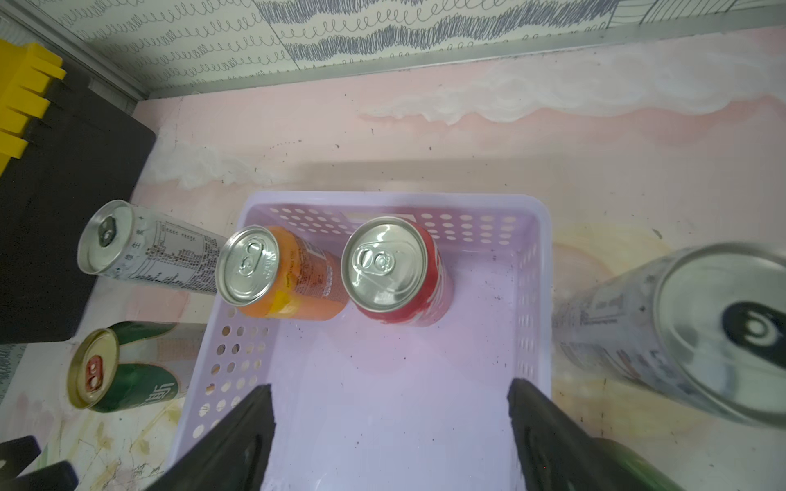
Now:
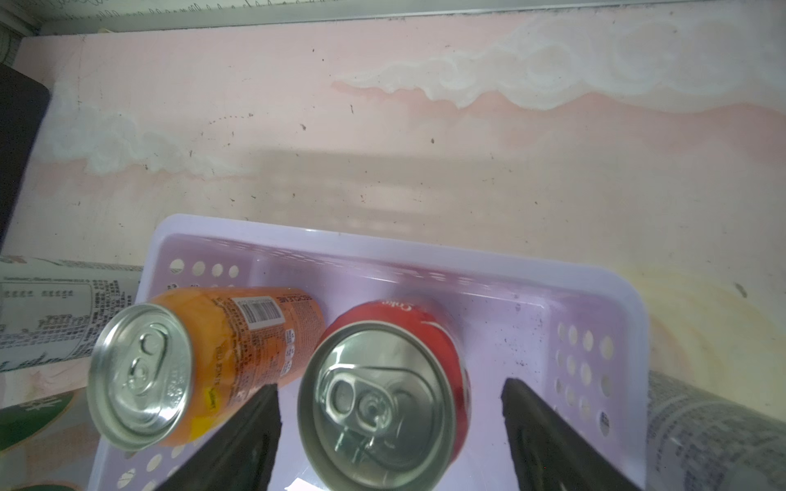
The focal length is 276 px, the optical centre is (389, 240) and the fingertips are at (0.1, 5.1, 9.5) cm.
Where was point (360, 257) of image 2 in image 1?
[376, 206]
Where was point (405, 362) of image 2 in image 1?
[401, 237]
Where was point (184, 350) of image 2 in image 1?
[273, 251]
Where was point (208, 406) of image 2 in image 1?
[285, 285]
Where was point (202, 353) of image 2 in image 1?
[283, 253]
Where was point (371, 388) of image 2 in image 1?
[381, 252]
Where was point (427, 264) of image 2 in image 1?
[418, 204]
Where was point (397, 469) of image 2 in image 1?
[395, 292]
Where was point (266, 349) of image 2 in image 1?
[316, 268]
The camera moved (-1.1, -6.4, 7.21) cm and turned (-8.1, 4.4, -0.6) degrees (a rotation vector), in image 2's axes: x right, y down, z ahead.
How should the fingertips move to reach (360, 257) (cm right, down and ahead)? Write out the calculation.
Match in image 1: (376, 206)
Lens distortion: small
Without the rotation = (376, 206) rotated by (8.1, -4.4, 0.6) degrees = (355, 165)
Parallax in y = 165 - 257 = -92 px
Pixels from centre = 165 - 240 = -75 px
Depth = (focal length × move down - pixels from centre × move ahead) / parallax = (276 × (-6.4) - (-75) × 7.21) / (-92) = (-1766.4 - (-540.75)) / (-92) = -1225.65 / (-92) = 13.3 cm
Right of the camera = (x - centre x) × depth / focal length = (360 - 389) × 13.3 / 276 = -1.4 cm
Down from the camera = (y - centre y) × depth / focal length = (257 - 240) × 13.3 / 276 = 0.8 cm
Offset = (right, down, depth) - fingertips = (-1.4, 0.8, 13.3) - (0.1, 5.1, 9.5) = (-1.5, -4.3, 3.8) cm
Would closing now pinch that exact spot? no
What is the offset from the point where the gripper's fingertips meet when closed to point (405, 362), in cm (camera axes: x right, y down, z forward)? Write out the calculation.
Match in image 1: (401, 237)
Lens distortion: small
Without the rotation = (401, 237) rotated by (8.1, -4.4, 0.6) degrees = (380, 198)
Parallax in y = 198 - 362 = -164 px
Pixels from centre = 198 - 240 = -42 px
Depth = (focal length × move down - pixels from centre × move ahead) / parallax = (276 × (-6.4) - (-42) × 7.21) / (-164) = (-1766.4 - (-302.82)) / (-164) = -1463.58 / (-164) = 8.9 cm
Right of the camera ≈ 0.5 cm
Down from the camera ≈ 3.7 cm
Offset = (right, down, depth) - fingertips = (0.5, 3.7, 8.9) - (0.1, 5.1, 9.5) = (0.4, -1.4, -0.6) cm
Would closing now pinch that exact spot? maybe
